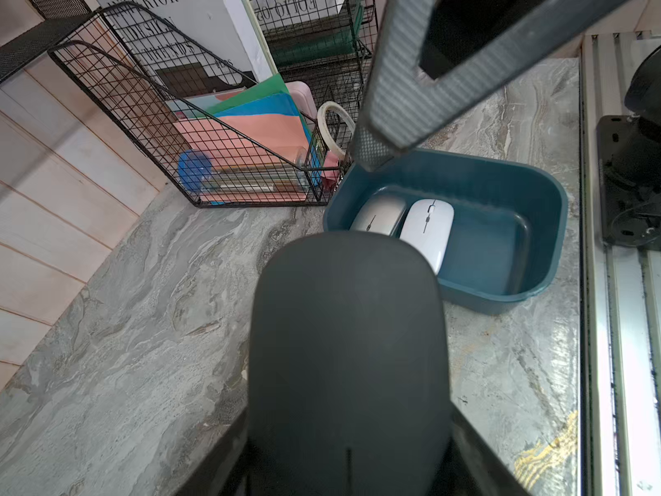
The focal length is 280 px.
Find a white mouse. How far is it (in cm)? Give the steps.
Pixel: (431, 215)
Edges: (402, 227), (447, 239)
Apparent size = sqrt((447 - 402)**2 + (239 - 227)**2) = 47 px
Real size ~ 5.5 cm
Distance = focal length * real size / apparent size = 280 * 5.5 / 47 = 32.8 cm
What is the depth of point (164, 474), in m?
0.30
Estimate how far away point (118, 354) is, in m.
0.38
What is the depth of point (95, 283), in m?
0.46
